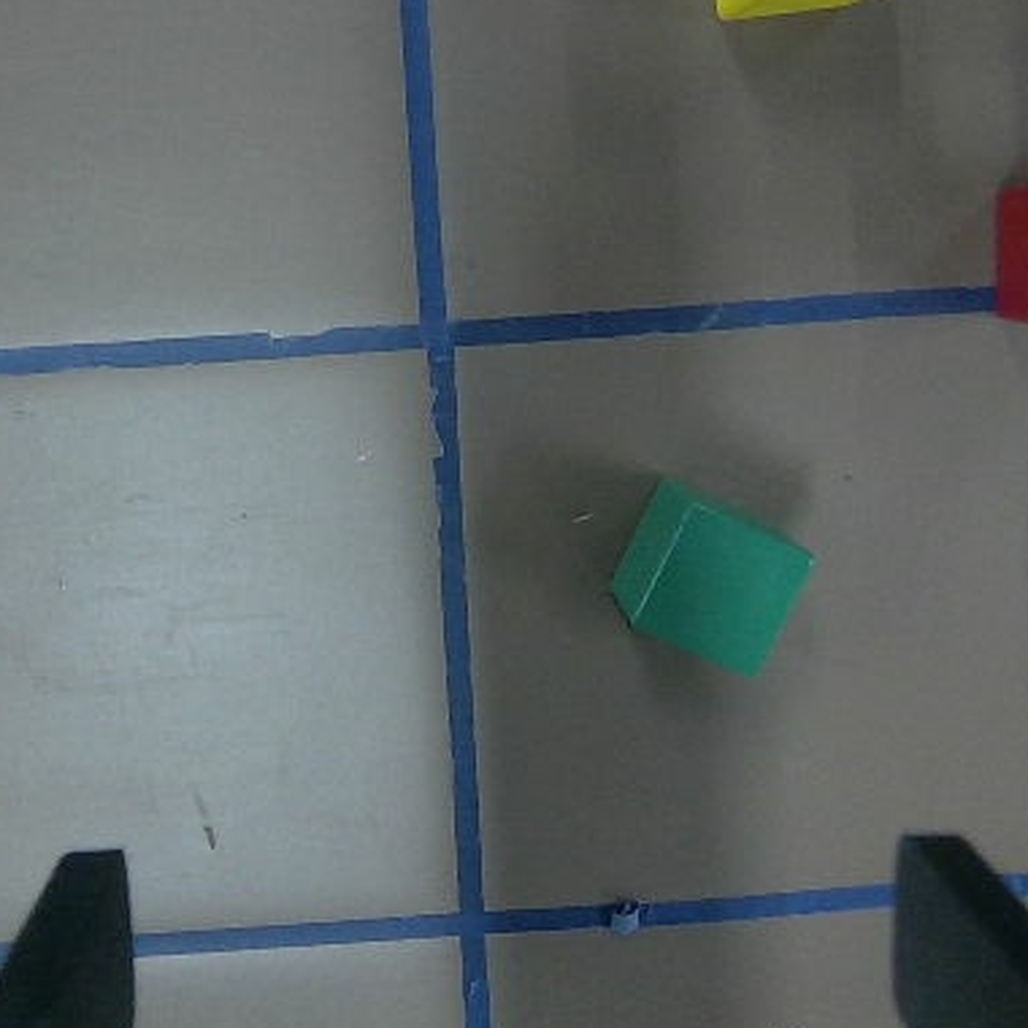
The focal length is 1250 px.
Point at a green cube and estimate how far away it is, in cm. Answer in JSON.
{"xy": [707, 580], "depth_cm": 43.7}
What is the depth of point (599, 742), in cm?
49.7
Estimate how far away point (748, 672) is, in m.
0.44
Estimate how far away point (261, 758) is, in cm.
49.6
